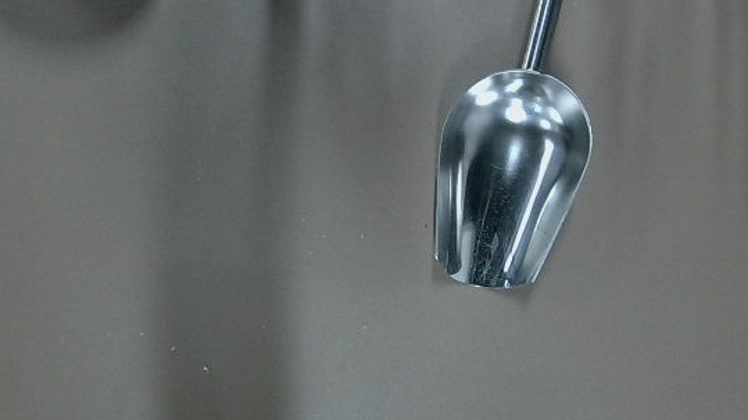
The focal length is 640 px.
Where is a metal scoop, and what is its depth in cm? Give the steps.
Location: (514, 150)
Endpoints: (470, 89), (589, 126)
Size in the image = sqrt((589 - 470)**2 + (126 - 89)**2) = 125 px
True size ~ 8.1 cm
Depth = focal length * true size / size in the image = 640 * 8.1 / 125 = 41.5 cm
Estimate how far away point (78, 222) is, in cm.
45.0
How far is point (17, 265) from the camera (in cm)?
44.8
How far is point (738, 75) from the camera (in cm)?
46.4
